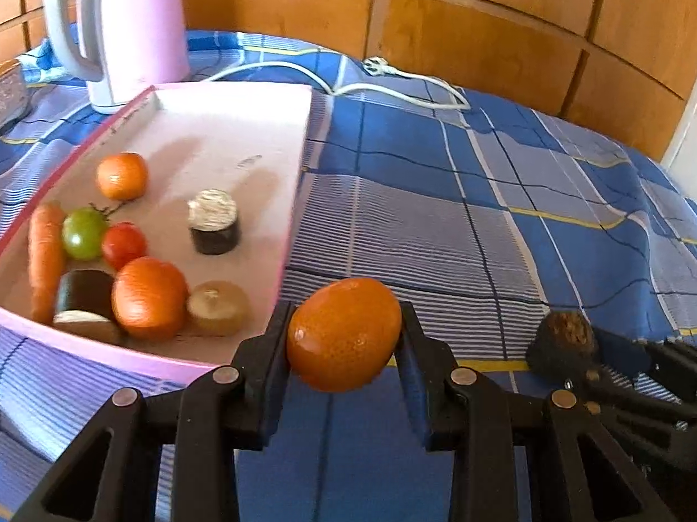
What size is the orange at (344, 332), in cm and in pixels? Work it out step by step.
Actual size ≈ 3.1 cm
Opposite edges: (309, 297), (381, 369)
Size in the image = sqrt((381 - 309)^2 + (369 - 297)^2) = 102 px
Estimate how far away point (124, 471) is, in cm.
4.2
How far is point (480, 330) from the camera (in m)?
0.176
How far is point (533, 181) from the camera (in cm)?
32.8
